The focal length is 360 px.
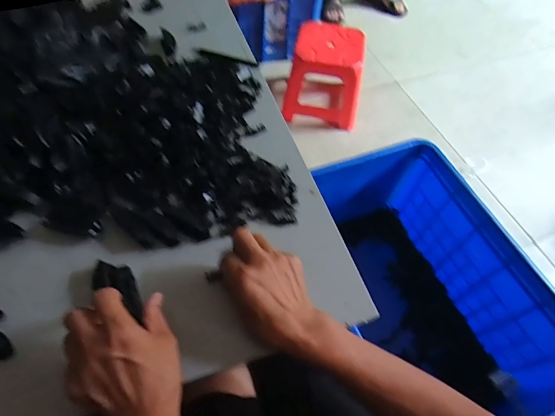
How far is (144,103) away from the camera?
1.540 ft

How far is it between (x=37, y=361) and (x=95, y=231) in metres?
0.143

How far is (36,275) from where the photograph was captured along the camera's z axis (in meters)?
0.401

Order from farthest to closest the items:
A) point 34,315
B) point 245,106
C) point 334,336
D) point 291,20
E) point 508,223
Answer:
point 291,20
point 508,223
point 245,106
point 34,315
point 334,336

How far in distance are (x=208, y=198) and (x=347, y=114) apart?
0.980 m

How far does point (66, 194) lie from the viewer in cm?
43.2

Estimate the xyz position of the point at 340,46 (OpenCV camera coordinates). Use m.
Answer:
(0.216, -0.550, 1.223)

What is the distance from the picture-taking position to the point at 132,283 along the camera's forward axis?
388mm

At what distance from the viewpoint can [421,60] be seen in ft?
5.824

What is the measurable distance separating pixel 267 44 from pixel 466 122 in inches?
38.55

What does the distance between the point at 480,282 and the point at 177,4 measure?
0.906 metres

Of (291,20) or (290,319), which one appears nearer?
(290,319)

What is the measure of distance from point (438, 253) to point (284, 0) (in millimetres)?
1095

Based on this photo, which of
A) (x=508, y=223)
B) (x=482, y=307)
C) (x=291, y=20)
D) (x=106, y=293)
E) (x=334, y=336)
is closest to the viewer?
(x=106, y=293)

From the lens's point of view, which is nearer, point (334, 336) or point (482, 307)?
point (334, 336)

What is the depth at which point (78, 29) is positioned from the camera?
2.055 feet

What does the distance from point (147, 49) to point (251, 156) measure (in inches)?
12.72

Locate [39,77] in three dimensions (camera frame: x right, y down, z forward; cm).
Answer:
(-31.3, -17.1, 47.1)

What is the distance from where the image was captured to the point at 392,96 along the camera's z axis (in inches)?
59.21

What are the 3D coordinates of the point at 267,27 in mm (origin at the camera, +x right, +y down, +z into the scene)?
(-41, -726, 1440)

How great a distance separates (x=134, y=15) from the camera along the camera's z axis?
0.700 m

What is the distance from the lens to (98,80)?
47.9 cm

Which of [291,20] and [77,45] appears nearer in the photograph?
[77,45]
